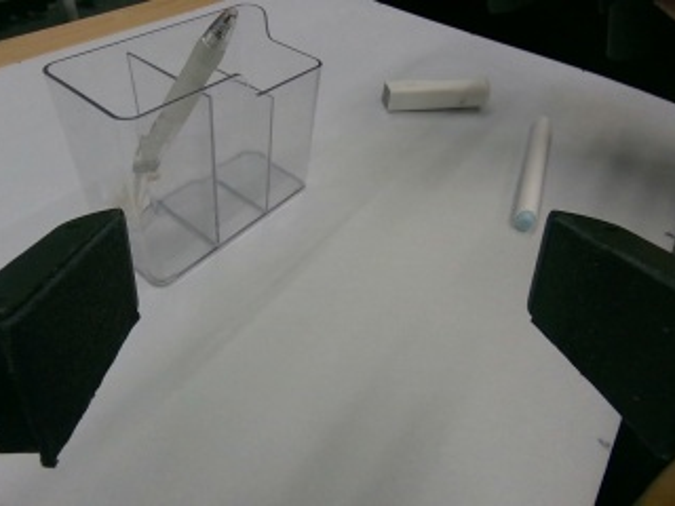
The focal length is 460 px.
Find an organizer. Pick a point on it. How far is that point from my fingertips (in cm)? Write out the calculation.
Where the fingertips would meet: pixel (340, 261), depth ≈ 11.2 cm
Organizer: pixel (235, 159), depth ≈ 23.5 cm
Forward = object depth - fingertip depth = 23.5 - 11.2 = 12.3 cm
Right of the fingertips ≈ -4.3 cm
Down from the fingertips ≈ -5.0 cm
Total distance = sqrt(forward^2 + right^2 + down^2) = sqrt(12.3^2 + (-4.3)^2 + (-5.0)^2) = 14.0 cm
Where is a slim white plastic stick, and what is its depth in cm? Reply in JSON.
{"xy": [528, 205], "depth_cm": 30.1}
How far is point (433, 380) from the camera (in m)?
0.221
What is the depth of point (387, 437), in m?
0.200
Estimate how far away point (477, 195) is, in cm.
32.3
